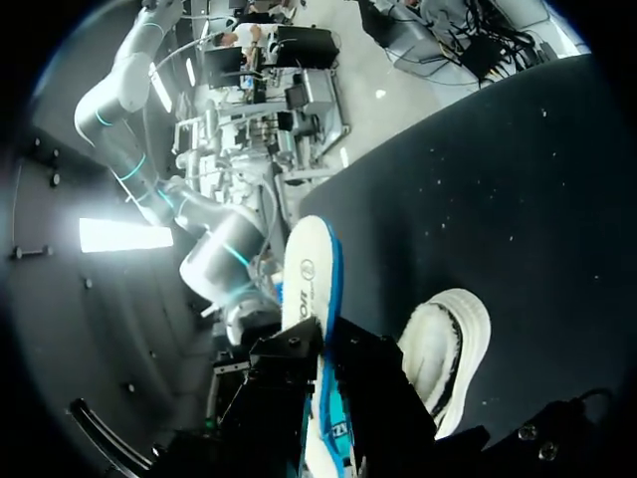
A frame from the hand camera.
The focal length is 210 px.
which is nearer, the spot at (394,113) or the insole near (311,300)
The insole near (311,300).
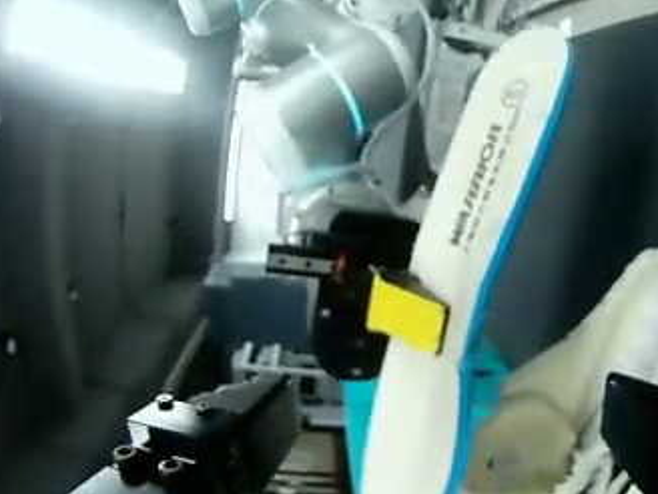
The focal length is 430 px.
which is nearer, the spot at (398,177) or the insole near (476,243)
The insole near (476,243).
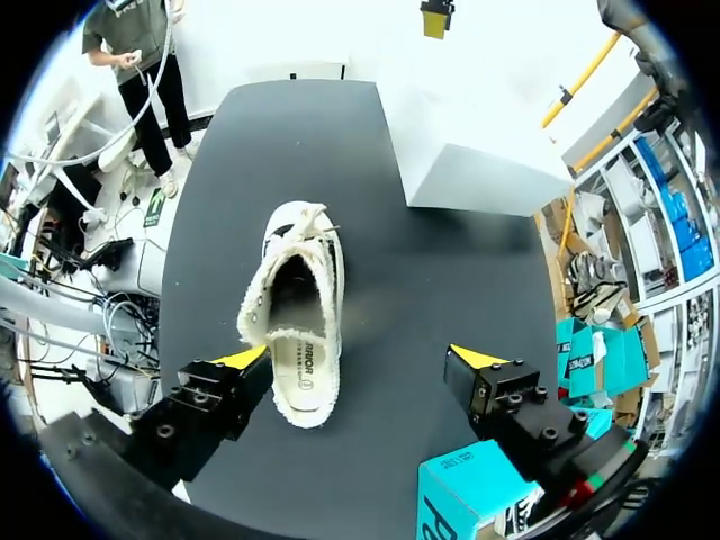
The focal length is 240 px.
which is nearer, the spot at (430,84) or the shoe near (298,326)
The shoe near (298,326).
